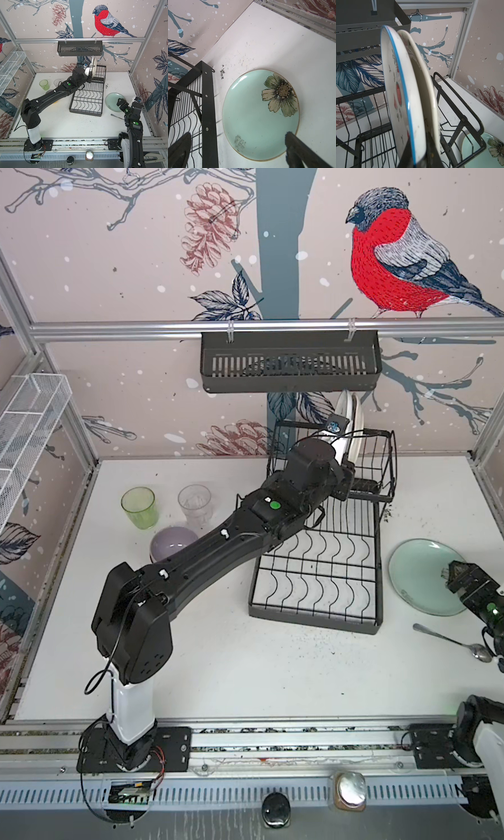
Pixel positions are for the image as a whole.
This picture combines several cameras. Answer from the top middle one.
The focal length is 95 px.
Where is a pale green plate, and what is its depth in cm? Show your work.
Position in the image: (257, 116)
Edge pixels: (222, 115), (299, 115)
Span in the image = 299 - 222 = 77 px
Physical span ≈ 19.0 cm
Depth = focal length × physical span / span in the image = 95 × 19.0 / 77 = 23.4 cm
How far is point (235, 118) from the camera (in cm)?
26.0
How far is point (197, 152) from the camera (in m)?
0.302
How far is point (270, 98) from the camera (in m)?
0.228
